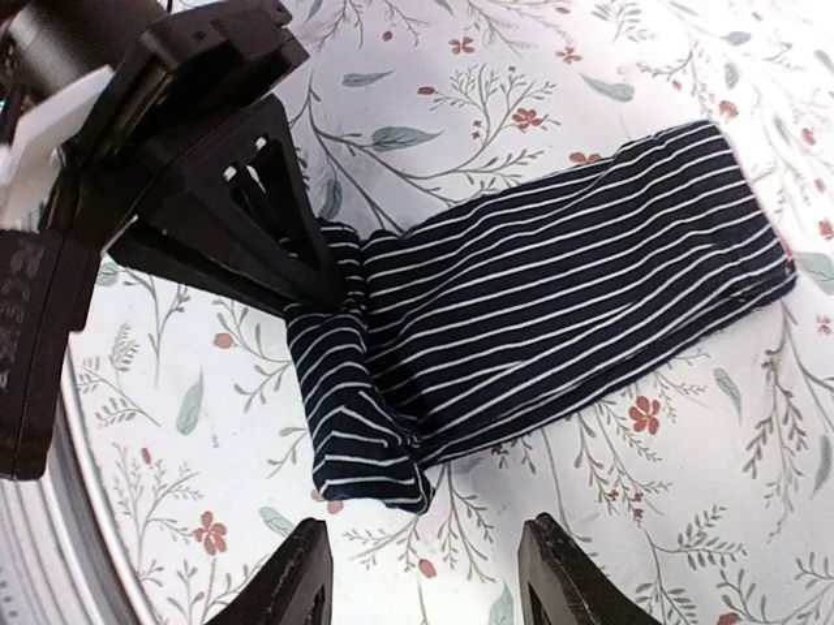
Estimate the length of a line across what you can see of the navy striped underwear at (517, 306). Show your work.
Real span ≈ 9.1 cm
Opposite edges: (457, 207), (579, 409)
Apparent span = √((579 − 457)² + (409 − 207)²) = 236 px
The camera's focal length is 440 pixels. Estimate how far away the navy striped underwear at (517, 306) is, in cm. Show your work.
Depth = focal length × real span ÷ apparent span = 440 × 9.1 ÷ 236 = 17.0 cm
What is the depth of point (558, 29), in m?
0.195
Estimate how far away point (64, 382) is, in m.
0.191
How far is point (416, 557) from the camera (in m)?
0.149
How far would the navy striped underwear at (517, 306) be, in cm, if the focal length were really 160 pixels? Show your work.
Depth = focal length × real span ÷ apparent span = 160 × 9.1 ÷ 236 = 6.2 cm
